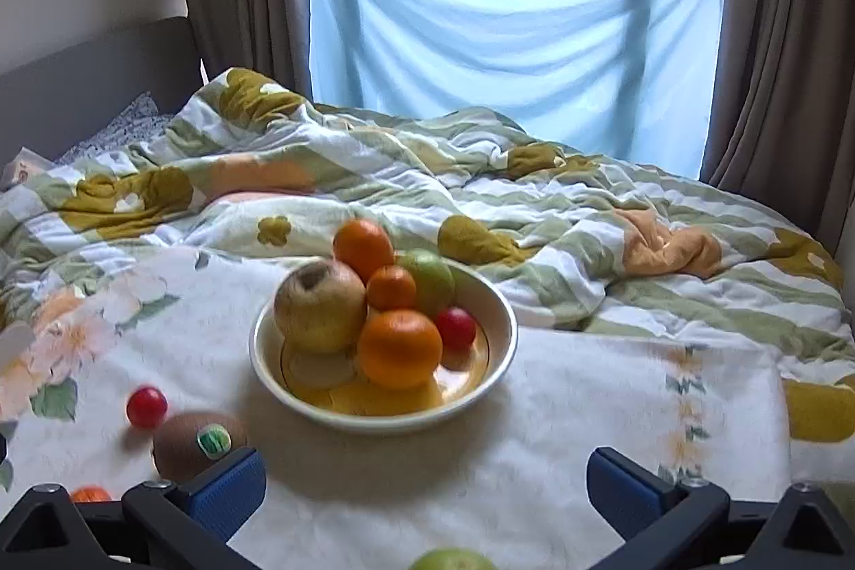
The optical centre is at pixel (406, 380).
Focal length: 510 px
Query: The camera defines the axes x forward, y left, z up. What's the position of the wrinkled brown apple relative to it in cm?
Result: (35.0, 6.9, 2.3)
